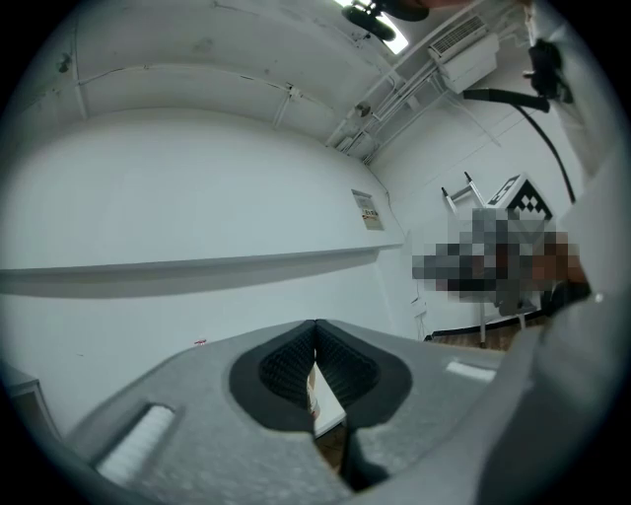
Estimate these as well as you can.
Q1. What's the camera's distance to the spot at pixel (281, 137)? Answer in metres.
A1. 1.43

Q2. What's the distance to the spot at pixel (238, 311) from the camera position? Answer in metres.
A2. 0.80

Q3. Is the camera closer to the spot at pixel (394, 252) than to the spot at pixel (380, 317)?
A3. Nope

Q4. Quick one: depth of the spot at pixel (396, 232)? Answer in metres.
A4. 2.06

